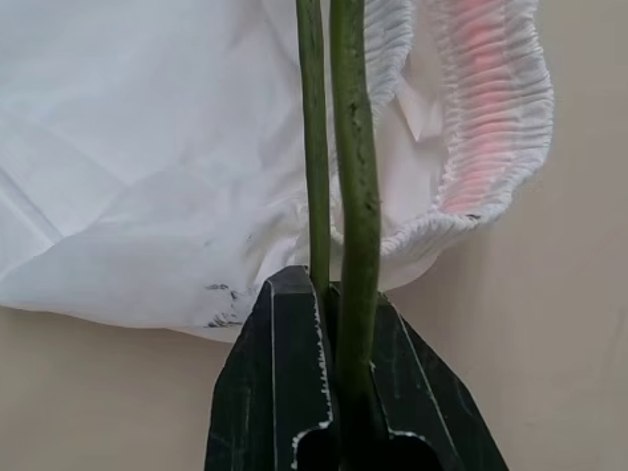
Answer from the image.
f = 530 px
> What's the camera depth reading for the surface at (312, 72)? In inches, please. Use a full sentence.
Relative to the camera, the surface at (312, 72) sits at a depth of 3.6 inches.
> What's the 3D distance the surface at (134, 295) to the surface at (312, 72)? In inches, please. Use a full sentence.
The actual distance between the surface at (134, 295) and the surface at (312, 72) is close to 2.7 inches.
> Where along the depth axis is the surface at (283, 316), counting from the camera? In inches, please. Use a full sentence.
Relative to the camera, the surface at (283, 316) sits at a depth of 2.8 inches.
